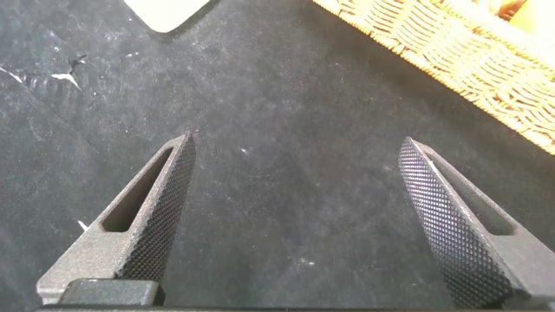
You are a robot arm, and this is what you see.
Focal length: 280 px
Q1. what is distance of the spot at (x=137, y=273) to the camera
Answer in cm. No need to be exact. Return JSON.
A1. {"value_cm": 7}

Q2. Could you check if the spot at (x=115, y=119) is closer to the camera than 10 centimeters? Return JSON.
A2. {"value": false}

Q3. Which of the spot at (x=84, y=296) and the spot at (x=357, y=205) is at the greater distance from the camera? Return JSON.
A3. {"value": "spot at (x=357, y=205)"}

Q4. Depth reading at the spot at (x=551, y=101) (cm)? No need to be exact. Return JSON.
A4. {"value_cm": 18}

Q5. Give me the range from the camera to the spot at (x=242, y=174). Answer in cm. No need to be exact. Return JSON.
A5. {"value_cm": 22}

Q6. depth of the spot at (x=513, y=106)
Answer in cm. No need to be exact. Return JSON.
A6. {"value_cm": 20}

